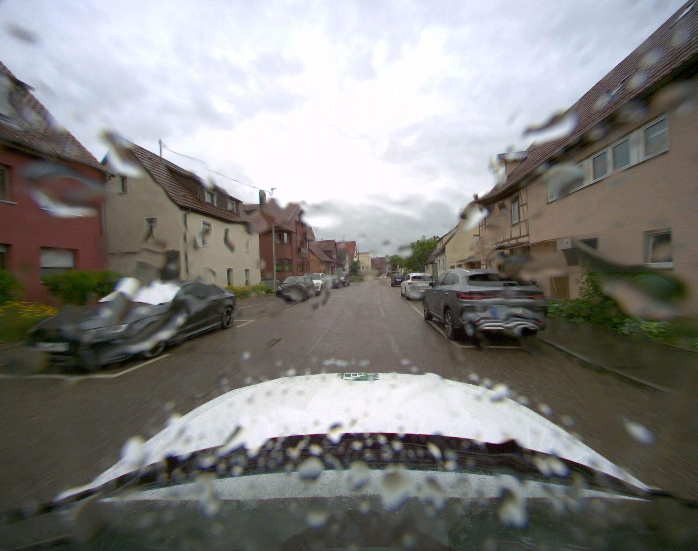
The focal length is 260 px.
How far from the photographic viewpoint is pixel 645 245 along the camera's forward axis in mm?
6964

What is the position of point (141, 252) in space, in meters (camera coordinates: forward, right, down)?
(14.63, -11.90, -1.19)

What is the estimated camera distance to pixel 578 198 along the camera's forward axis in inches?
358

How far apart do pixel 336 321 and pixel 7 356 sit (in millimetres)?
6921

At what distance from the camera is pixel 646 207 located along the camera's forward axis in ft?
22.1

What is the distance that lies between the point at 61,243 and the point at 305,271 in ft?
87.5

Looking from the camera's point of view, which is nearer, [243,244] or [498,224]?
[498,224]

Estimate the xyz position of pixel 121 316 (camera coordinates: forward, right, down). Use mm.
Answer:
(4477, -3986, 723)

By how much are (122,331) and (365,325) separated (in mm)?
5687

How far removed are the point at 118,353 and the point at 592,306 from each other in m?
10.4

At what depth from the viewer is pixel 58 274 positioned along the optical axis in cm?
823

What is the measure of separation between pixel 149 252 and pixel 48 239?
5.95 metres

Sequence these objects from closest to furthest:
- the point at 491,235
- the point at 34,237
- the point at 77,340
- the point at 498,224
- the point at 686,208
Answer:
the point at 77,340
the point at 686,208
the point at 34,237
the point at 498,224
the point at 491,235

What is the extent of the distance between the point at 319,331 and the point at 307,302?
7613 mm

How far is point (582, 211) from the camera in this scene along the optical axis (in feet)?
29.4

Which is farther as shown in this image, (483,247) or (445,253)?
(445,253)

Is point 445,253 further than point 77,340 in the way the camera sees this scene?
Yes

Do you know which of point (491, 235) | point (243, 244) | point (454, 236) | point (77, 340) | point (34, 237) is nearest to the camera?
point (77, 340)

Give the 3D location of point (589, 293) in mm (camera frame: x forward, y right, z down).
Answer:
(6708, 6060, 483)

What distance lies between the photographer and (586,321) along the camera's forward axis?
722 cm

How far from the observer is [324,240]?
56368 millimetres

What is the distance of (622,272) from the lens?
7496 mm

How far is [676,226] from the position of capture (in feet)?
19.8
